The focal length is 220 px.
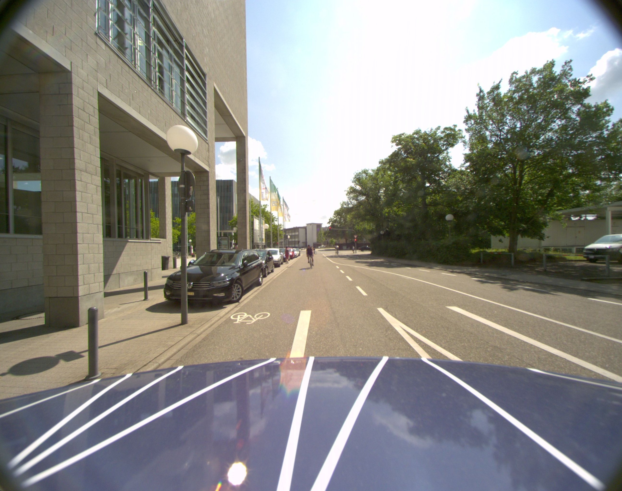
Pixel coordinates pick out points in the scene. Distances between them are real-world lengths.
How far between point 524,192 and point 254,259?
19000mm

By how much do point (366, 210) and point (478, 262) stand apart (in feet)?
64.7

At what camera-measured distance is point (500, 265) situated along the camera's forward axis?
15.7 metres

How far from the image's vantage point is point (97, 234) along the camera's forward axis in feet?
14.9

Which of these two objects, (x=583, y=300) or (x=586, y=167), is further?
(x=586, y=167)

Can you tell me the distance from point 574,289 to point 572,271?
5871 mm

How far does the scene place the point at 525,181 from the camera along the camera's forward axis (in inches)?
683

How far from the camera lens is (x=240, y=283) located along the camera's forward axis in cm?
641

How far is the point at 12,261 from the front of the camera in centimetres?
513

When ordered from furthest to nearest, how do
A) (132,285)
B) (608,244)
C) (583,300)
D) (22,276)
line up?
(608,244) > (132,285) > (583,300) > (22,276)

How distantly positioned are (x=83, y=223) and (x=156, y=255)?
6173 millimetres

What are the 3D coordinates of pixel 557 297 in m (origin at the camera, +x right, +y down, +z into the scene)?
(7.72, 1.56, 6.87)

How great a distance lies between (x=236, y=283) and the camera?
20.8ft

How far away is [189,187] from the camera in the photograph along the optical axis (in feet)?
13.8

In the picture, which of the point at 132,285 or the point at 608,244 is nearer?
the point at 132,285

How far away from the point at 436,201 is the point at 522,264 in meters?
11.6

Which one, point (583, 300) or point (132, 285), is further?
point (132, 285)

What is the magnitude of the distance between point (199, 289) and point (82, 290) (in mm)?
2019

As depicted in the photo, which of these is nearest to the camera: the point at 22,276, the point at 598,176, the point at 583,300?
the point at 22,276

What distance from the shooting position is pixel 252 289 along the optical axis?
28.6 ft

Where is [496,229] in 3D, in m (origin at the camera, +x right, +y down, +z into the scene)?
(15.36, -1.53, 18.23)

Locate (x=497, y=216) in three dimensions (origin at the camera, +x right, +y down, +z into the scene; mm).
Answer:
(14243, -2442, 16821)

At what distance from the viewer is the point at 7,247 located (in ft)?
16.6
